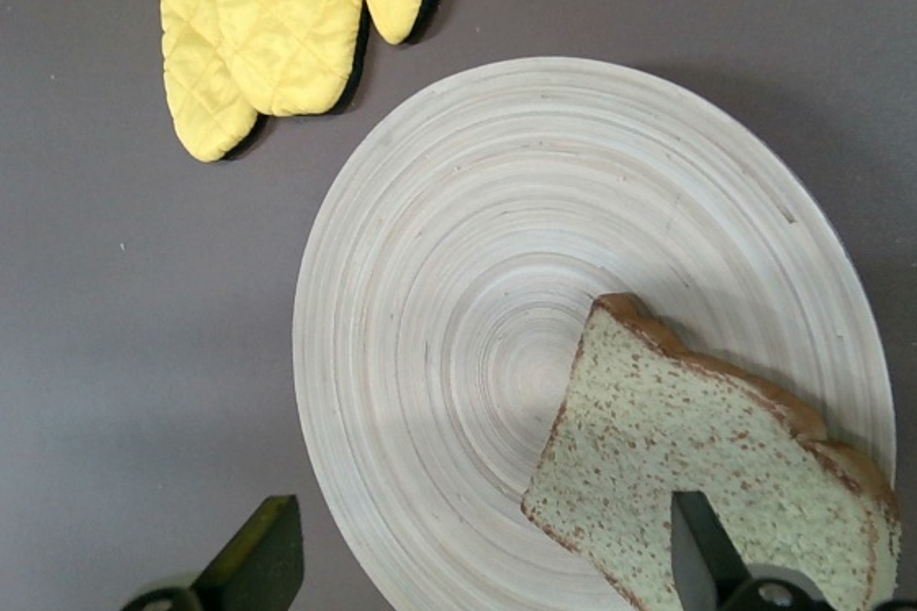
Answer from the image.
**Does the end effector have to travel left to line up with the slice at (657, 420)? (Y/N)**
N.

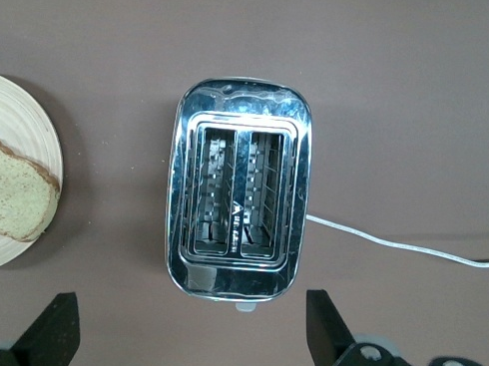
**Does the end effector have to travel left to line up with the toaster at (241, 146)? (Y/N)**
N.

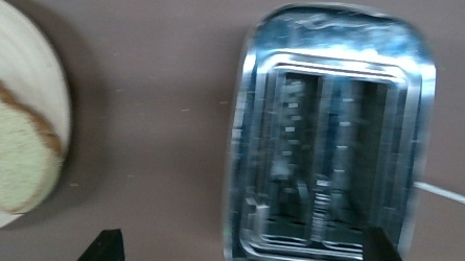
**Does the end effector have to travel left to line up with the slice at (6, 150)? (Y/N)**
Y.

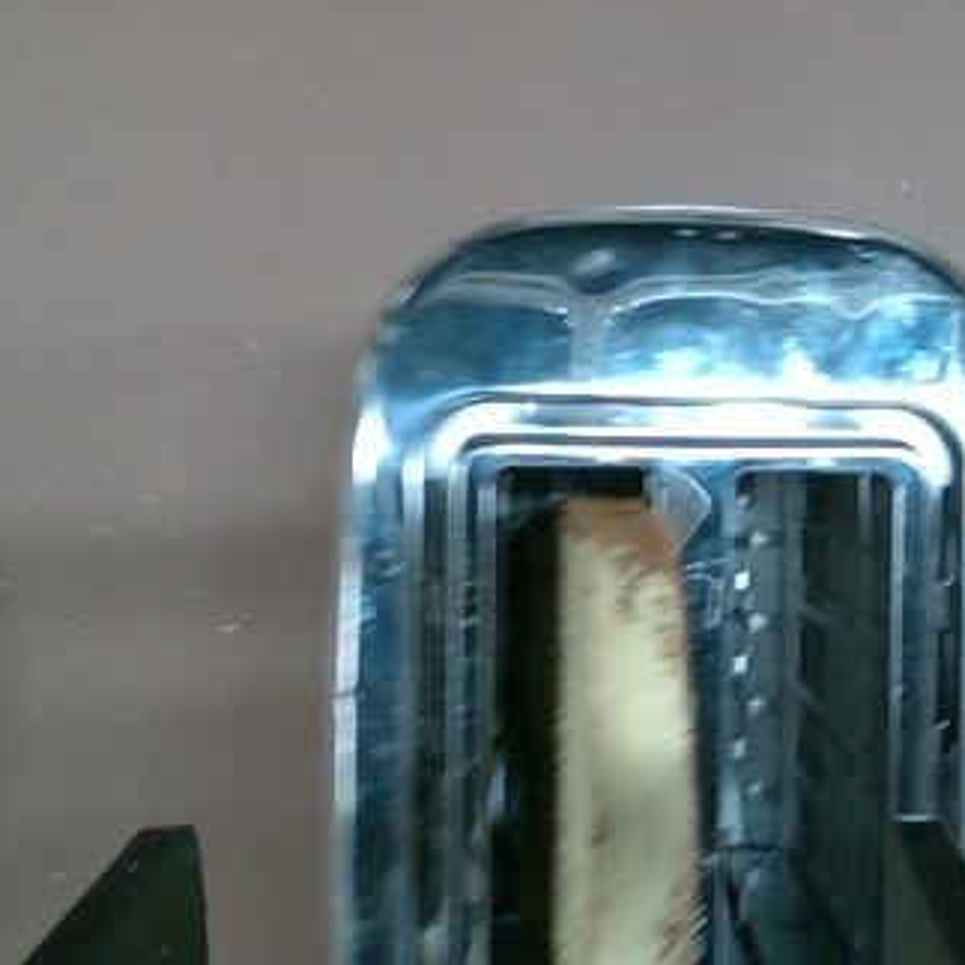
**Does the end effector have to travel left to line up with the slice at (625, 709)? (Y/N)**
N.

